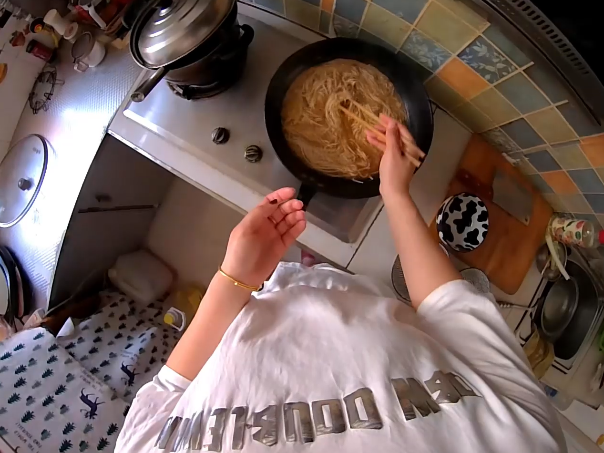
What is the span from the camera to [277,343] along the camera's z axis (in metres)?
0.289

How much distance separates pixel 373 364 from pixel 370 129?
393mm

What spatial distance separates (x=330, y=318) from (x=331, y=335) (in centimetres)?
3.7

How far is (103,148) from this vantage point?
690 mm

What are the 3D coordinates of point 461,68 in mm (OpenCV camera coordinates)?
(329, -325, 475)

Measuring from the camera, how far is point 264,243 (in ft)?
1.259

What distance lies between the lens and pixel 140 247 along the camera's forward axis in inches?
50.57

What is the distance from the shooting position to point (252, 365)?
10.11 inches

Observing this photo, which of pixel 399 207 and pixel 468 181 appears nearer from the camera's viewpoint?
pixel 399 207

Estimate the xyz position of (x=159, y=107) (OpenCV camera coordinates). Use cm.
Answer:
(-125.4, -104.6, 221.9)

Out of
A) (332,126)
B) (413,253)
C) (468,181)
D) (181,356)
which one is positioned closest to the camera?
(181,356)

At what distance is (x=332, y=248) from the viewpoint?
27.14 inches

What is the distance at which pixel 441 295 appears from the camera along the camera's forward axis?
0.367 meters

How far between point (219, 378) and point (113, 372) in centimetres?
74.2

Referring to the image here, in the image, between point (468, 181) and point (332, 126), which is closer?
point (332, 126)

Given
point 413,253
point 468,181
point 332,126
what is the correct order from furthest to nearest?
point 468,181, point 332,126, point 413,253

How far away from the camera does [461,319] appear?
0.324 m

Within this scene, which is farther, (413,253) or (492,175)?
(492,175)

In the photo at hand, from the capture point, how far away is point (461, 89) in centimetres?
54.3

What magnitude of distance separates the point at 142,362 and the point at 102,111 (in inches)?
31.38

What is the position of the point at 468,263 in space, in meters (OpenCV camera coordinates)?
(0.439, 0.097, 0.681)

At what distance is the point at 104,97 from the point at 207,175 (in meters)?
0.434

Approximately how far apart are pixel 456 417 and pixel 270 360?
0.179 meters
